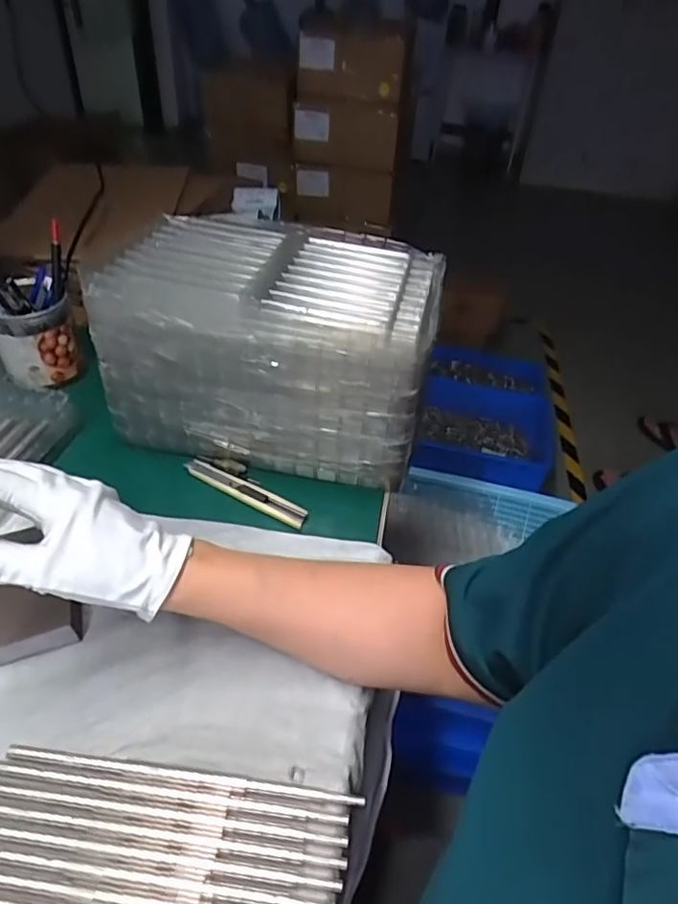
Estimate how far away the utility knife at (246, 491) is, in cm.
52.2
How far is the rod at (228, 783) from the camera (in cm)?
34.6
